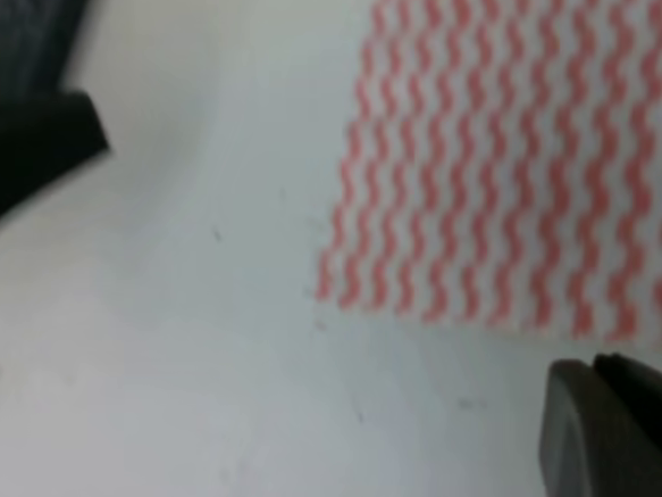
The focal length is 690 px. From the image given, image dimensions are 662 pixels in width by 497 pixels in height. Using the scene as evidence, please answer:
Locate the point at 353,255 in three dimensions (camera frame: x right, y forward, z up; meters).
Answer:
(0.010, 0.312, -0.003)

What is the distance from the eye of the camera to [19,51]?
46.3 centimetres

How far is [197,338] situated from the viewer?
357mm

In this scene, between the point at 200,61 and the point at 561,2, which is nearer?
the point at 561,2

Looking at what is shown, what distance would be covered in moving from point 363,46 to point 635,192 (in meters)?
0.151

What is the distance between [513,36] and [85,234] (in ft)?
0.925

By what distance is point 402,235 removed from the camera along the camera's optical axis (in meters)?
0.300

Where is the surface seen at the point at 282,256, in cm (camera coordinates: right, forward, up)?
(-2.4, 33.7, -0.4)

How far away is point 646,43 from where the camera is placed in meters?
0.262

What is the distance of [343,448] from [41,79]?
1.051 ft

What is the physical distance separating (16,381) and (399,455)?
0.930 ft

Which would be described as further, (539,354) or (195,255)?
(195,255)

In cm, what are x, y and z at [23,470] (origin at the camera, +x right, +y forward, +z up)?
(-18.6, 41.6, -13.4)

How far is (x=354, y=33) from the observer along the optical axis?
34.6 centimetres

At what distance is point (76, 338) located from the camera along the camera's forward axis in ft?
1.363

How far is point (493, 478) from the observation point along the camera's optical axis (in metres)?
0.251

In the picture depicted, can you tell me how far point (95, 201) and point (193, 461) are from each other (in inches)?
7.29

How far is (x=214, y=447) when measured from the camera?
331 mm

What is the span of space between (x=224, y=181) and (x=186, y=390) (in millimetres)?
113

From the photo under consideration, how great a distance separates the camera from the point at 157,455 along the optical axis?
35.2 cm

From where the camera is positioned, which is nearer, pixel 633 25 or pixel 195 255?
pixel 633 25
